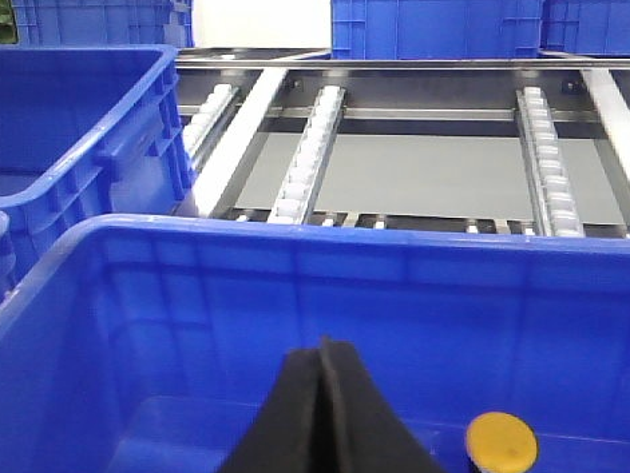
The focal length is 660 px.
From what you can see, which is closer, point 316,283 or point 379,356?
point 316,283

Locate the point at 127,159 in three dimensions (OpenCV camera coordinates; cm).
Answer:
(-16.8, -6.9, 58.7)

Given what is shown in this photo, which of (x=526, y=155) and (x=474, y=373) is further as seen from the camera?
(x=526, y=155)

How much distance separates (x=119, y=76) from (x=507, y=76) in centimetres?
59.6

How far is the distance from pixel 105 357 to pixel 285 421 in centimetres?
39.6

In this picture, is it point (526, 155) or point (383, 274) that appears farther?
point (526, 155)

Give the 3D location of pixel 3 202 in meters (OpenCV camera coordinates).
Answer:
(-0.215, -0.024, 0.454)

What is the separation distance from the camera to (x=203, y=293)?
1.450 feet

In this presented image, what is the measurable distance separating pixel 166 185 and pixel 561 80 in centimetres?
64.3

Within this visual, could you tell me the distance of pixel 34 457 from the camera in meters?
0.38

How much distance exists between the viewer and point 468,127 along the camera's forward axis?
1.03 metres

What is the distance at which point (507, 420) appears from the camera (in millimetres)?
383

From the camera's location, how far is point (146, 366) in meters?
0.49

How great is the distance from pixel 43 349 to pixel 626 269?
1.099 ft

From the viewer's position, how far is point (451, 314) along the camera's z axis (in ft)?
1.37

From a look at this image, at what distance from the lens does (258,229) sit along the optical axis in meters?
0.41

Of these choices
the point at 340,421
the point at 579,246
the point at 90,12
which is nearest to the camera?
the point at 340,421

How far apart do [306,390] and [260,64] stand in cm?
103.0

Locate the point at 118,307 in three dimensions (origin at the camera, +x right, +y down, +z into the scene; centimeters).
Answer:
(-13.6, 4.9, 45.6)

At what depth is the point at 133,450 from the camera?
47.5 centimetres

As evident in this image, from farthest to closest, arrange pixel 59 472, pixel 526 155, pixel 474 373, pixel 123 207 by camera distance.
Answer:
pixel 526 155, pixel 123 207, pixel 474 373, pixel 59 472

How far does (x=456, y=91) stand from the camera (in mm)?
1039

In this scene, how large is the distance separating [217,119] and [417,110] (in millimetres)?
326
